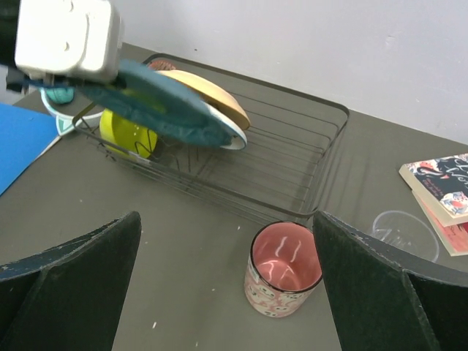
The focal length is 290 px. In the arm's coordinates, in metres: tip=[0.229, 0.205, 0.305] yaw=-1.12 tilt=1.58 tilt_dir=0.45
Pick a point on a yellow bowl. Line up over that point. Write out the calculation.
Yellow bowl: at (121, 131)
Going straight down, the gripper lands at: (222, 339)
Error right in the picture ≈ -0.169 m
Error up in the picture ≈ 0.272 m
Picture right, in the arm's axes = (cos(yaw), sin(yaw)) = (cos(-1.12), sin(-1.12)) = (0.436, -0.900)
Picture up, in the arm's axes = (-sin(yaw), cos(yaw)) = (0.900, 0.436)
Move = error right × picture right + error up × picture up = -0.169 × (0.436, -0.900) + 0.272 × (0.900, 0.436) = (0.171, 0.271) m
New position = tip + move = (0.229, 0.205) + (0.171, 0.271) = (0.400, 0.476) m
Distance to move = √(0.171² + 0.271²) = 0.320 m
Lined up to begin with (within 0.02 m)? 0.320 ≥ 0.02, so no
